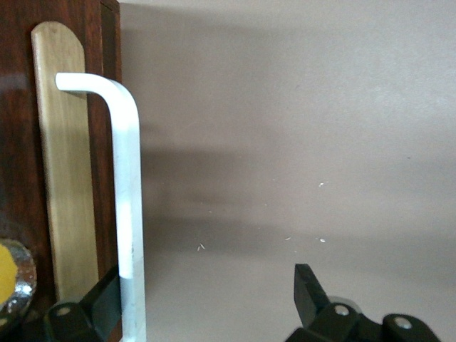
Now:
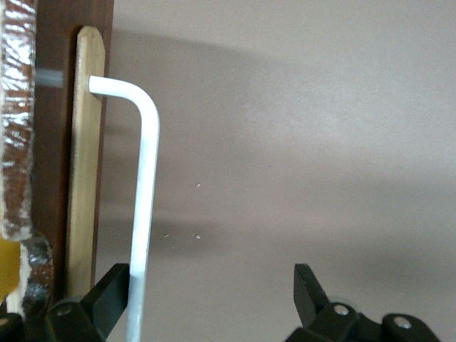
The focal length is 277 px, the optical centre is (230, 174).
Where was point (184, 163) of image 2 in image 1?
[305, 160]
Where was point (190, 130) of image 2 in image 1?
[311, 123]
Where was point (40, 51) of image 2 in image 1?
moved
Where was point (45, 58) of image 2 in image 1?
moved
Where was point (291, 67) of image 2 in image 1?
[439, 31]
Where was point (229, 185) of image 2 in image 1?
[359, 182]
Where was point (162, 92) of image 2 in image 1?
[278, 85]
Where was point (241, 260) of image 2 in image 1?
[375, 266]
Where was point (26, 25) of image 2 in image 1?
moved
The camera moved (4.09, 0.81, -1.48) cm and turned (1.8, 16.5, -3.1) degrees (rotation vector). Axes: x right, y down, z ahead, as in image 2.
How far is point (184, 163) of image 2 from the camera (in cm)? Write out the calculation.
In image 1: (305, 160)
Lens distortion: small
Corrected for the turn = (305, 160) rotated by (-1.8, -16.5, 3.1) degrees = (224, 171)
Disparity in x = 224 - 184 = 40 px
Pixels from centre = 224 - 230 = -6 px
Depth = (focal length · move right - pixels from centre · move ahead) / disparity = (277 · 4.09 - (-6) · (-1.48)) / 40 = (1132.93 - 8.88) / 40 = 1124.05 / 40 = 28.1 cm
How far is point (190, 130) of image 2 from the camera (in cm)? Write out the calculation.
In image 1: (311, 123)
Lens distortion: small
Corrected for the turn = (311, 123) rotated by (-1.8, -16.5, 3.1) degrees = (231, 136)
Disparity in x = 231 - 190 = 41 px
Pixels from centre = 231 - 230 = 1 px
Depth = (focal length · move right - pixels from centre · move ahead) / disparity = (277 · 4.09 - 1 · (-1.48)) / 41 = (1132.93 - (-1.48)) / 41 = 1134.41 / 41 = 27.7 cm
